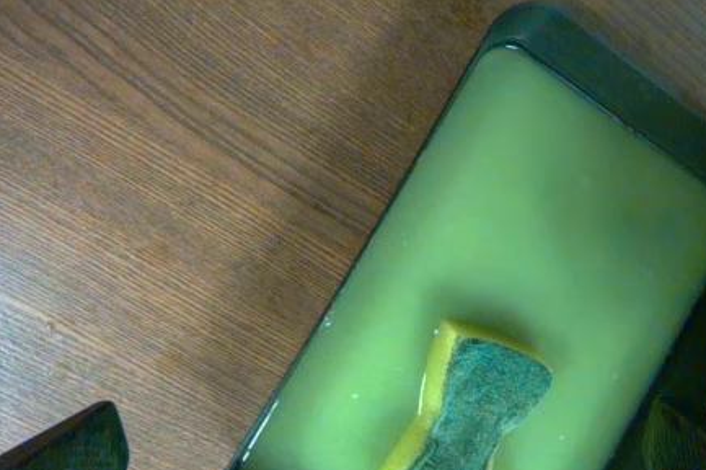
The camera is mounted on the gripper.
Prompt: my fingertips and the sponge: how far apart? Use mm.
Response: 160 millimetres.

